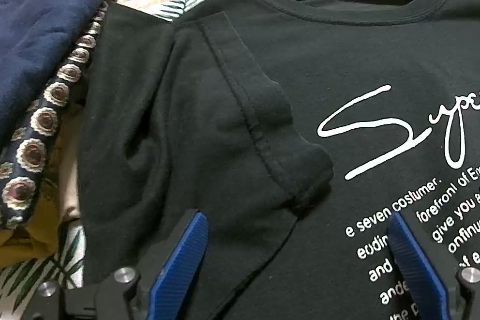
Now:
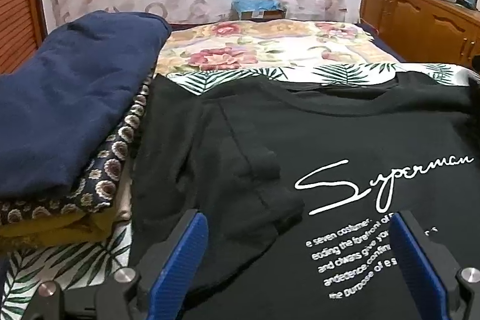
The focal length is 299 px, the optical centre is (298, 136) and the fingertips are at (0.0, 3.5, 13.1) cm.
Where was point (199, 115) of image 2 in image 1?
[170, 46]
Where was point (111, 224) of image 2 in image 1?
[57, 229]
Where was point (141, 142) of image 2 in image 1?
[87, 102]
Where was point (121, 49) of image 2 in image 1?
out of view
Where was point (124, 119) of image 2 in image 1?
[56, 73]
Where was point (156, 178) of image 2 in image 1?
[104, 152]
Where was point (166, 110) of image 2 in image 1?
[121, 46]
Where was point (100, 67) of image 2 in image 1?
[34, 12]
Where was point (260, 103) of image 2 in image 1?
[255, 17]
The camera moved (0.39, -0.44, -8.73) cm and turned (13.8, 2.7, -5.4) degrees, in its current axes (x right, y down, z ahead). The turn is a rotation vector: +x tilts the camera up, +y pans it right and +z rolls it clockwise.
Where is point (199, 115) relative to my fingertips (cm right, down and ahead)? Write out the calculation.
Same point in image 1: (170, 46)
Lens distortion: too large to triangulate
Depth by eye ≈ 26.5 cm
Right of the camera ≈ -9.1 cm
Down from the camera ≈ -1.9 cm
Offset = (right, down, depth) - fingertips = (-9.1, -1.9, 26.5) - (0.0, 3.5, 13.1) = (-9.1, -5.4, 13.4) cm
Between the fingers? no
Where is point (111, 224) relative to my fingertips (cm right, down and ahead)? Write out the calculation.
Same point in image 1: (57, 229)
Lens distortion: too large to triangulate
Depth by eye ≈ 17.1 cm
Right of the camera ≈ -13.0 cm
Down from the camera ≈ 6.1 cm
Offset = (right, down, depth) - fingertips = (-13.0, 6.1, 17.1) - (0.0, 3.5, 13.1) = (-13.0, 2.6, 4.0) cm
Between the fingers? no
